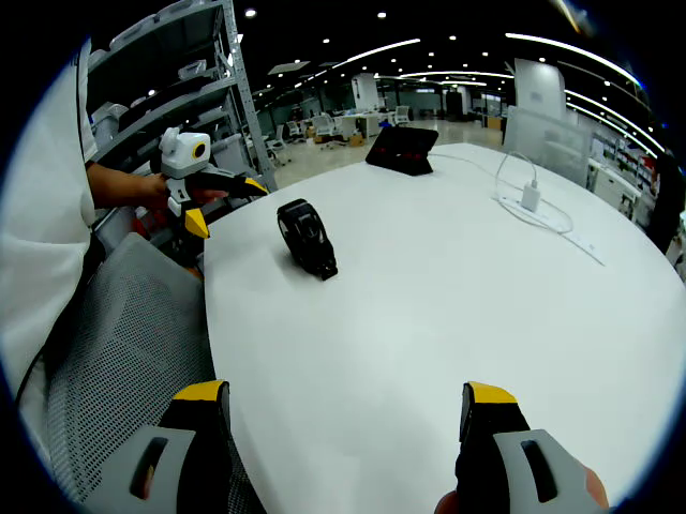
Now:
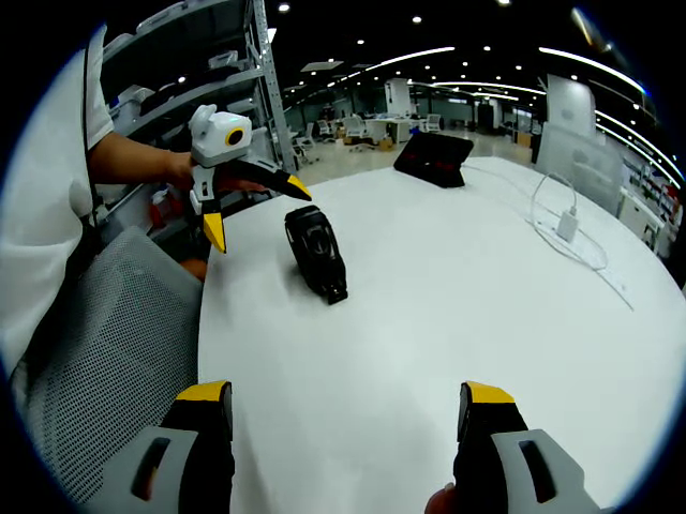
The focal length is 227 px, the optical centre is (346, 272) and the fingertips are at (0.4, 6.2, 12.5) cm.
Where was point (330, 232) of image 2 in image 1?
[318, 219]
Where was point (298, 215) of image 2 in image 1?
[288, 208]
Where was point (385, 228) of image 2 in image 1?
[363, 215]
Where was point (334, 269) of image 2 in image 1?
[324, 251]
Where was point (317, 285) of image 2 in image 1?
[310, 265]
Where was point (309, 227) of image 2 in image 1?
[299, 216]
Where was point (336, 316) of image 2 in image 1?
[328, 297]
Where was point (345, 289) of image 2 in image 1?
[335, 266]
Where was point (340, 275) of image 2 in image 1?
[329, 256]
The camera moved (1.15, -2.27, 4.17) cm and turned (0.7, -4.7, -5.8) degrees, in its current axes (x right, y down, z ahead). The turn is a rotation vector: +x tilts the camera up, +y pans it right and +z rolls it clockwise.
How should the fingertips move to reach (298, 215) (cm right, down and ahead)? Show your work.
Same point in image 1: (288, 208)
Lens distortion: too large to triangulate
Depth by eye ≈ 25.1 cm
Right of the camera ≈ -5.5 cm
Down from the camera ≈ -6.5 cm
Offset = (right, down, depth) − fingertips = (-5.5, -6.5, 25.1) − (0.4, 6.2, 12.5) = (-5.9, -12.7, 12.6) cm
Between the fingers? no
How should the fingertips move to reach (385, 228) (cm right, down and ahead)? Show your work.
Same point in image 1: (363, 215)
Lens distortion: small
Without the rotation = (363, 215) rotated by (-0.7, 4.7, 5.8) degrees = (387, 220)
Disparity in y = 220 − 228 = -8 px, too small to triangulate
Depth by eye ≈ 33.6 cm
Right of the camera ≈ 5.9 cm
Down from the camera ≈ -6.6 cm
Offset = (right, down, depth) − fingertips = (5.9, -6.6, 33.6) − (0.4, 6.2, 12.5) = (5.5, -12.8, 21.1) cm
Between the fingers? no
